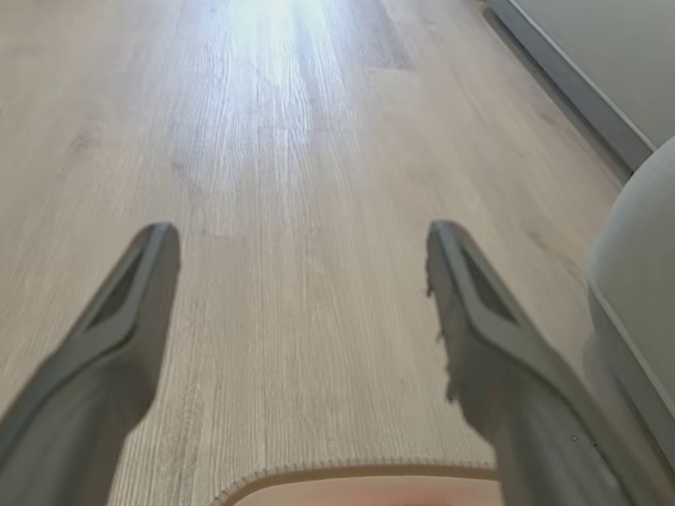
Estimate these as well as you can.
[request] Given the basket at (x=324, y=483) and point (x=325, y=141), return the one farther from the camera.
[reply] It would be point (x=325, y=141).
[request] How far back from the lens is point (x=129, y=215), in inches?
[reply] About 34in.
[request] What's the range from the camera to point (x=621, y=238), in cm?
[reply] The camera is 66cm from point (x=621, y=238).
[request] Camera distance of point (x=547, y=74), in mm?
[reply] 1356mm, roughly.
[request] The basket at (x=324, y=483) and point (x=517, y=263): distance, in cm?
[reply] Close to 53cm.
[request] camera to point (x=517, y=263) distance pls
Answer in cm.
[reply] Approximately 91cm.
